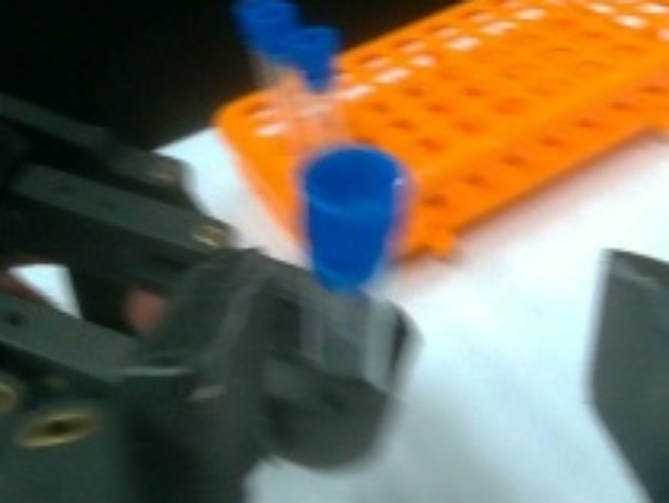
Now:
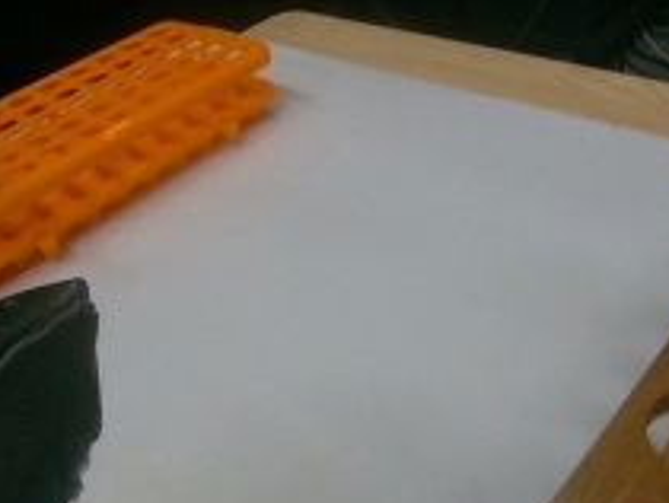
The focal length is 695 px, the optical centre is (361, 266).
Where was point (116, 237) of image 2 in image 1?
[513, 243]
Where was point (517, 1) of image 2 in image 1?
out of view
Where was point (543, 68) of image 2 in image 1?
out of view
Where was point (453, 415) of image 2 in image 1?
out of view
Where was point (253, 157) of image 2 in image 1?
out of view
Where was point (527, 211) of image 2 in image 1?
out of view
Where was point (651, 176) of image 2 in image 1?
out of view
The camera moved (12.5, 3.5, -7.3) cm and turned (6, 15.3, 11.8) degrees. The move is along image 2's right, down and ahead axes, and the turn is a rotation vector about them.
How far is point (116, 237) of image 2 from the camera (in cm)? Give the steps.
Match in image 1: (513, 243)
Lens distortion: small
Without the rotation = (513, 243) rotated by (-6, -15.3, -11.8) degrees = (326, 304)
Shift in x = 326 − 116 = 210 px
Pixels from centre = 326 − 361 = -35 px
Depth = (focal length × move right − pixels from centre × move ahead) ÷ shift = (695 × 12.5 − (-35) × (-7.3)) ÷ 210 = (8687.5 − 255.5) ÷ 210 = 8432 ÷ 210 = 40.2 cm
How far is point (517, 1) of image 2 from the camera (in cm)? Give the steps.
Match in image 1: out of view, so can't triangulate
Depth by eye ≈ 153.0 cm
